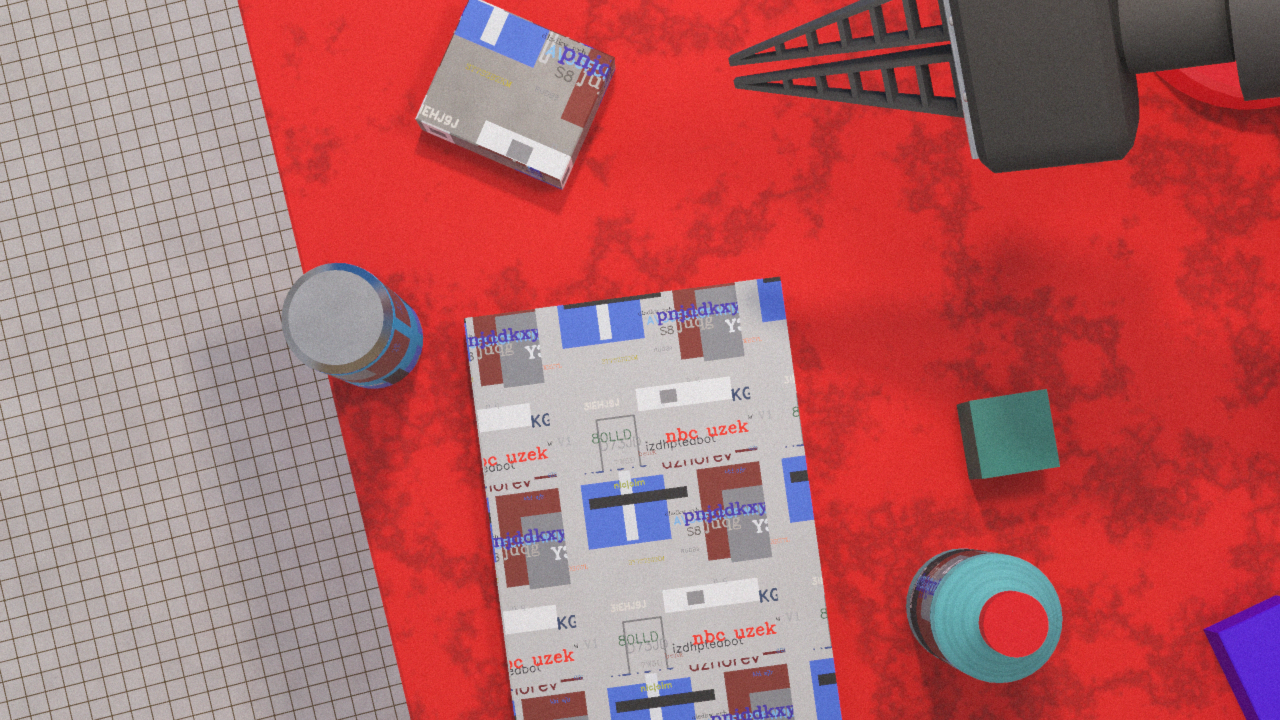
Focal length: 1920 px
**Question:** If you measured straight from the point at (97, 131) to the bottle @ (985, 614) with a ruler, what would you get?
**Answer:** The real-world distance between the point at (97, 131) and the bottle @ (985, 614) is approximately 1084 mm.

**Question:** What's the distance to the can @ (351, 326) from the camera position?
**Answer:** The z-distance from the camera to the can @ (351, 326) is 906 mm.

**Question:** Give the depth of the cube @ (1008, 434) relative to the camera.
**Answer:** The cube @ (1008, 434) has a depth from the camera of 996 mm.

